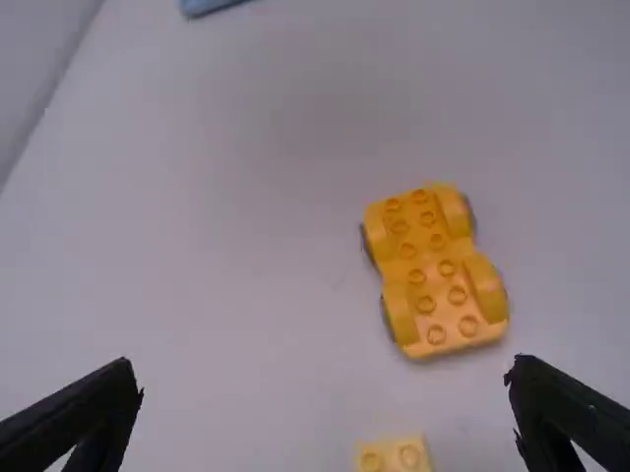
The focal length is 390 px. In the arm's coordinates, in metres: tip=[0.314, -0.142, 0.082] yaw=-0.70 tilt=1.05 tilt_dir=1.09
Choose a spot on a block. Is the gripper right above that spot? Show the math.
Block: pixel (394, 457)
Going straight down, the gripper lands at: (412, 427)
Offset right in the image ≈ -0.007 m
Offset up in the image ≈ -0.014 m
Image right, in the arm's axes = (cos(yaw), sin(yaw)) = (cos(-0.70), sin(-0.70)) = (0.765, -0.644)
Image up, in the arm's axes = (-sin(yaw), cos(yaw)) = (0.644, 0.765)
Move = offset right * image right + offset up * image up = -0.007 * (0.765, -0.644) + (-0.014) * (0.644, 0.765) = (-0.014, -0.006) m
New position = tip + move = (0.314, -0.142) + (-0.014, -0.006) = (0.300, -0.148) m
Distance to move = sqrt((-0.014)^2 + (-0.006)^2) = 0.015 m
Lined up (within 0.02 m)? 0.015 < 0.02, so yes
